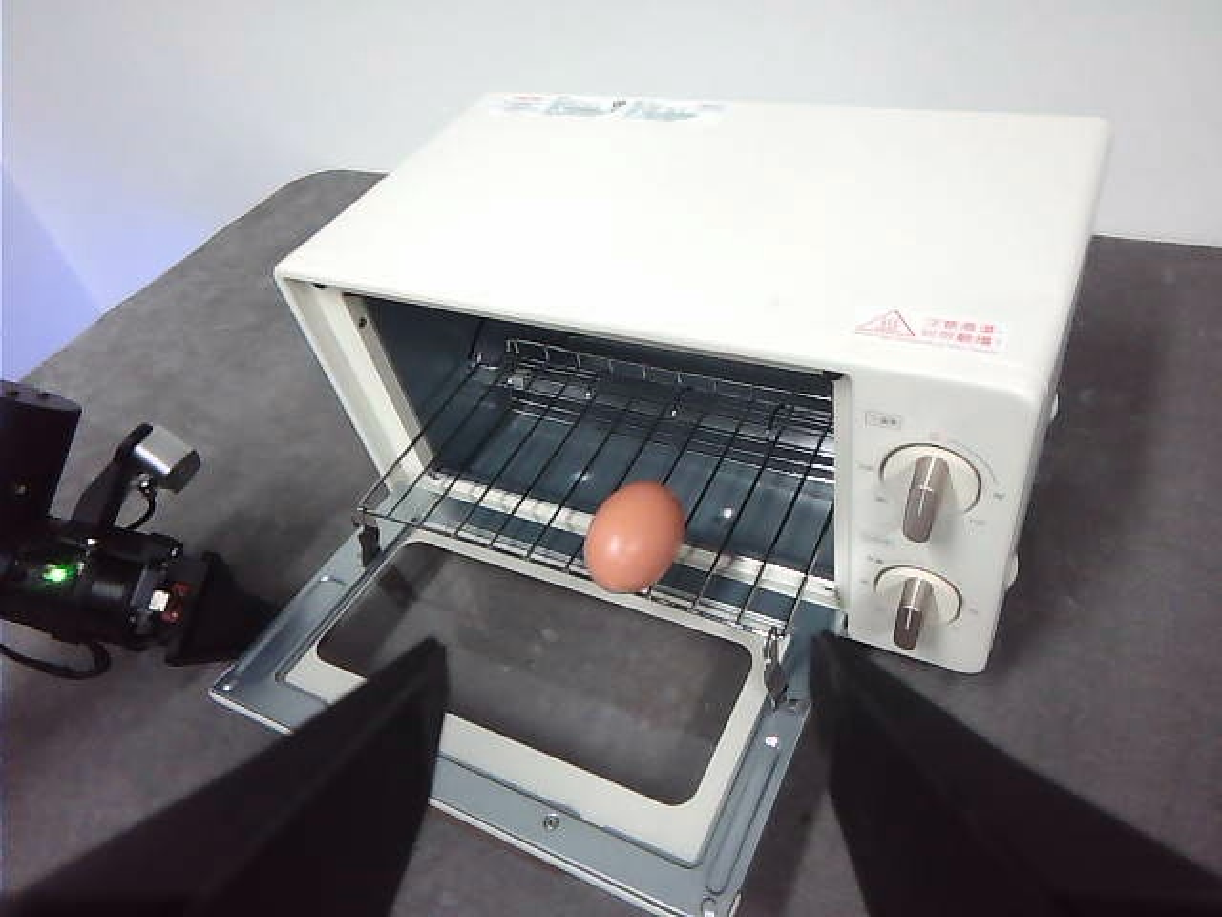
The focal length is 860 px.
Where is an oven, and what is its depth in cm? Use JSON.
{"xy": [802, 213], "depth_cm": 38.8}
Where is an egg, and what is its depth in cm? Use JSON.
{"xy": [634, 533], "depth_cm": 40.8}
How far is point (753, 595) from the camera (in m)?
0.45
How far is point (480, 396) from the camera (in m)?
0.57
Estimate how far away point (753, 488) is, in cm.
51.5
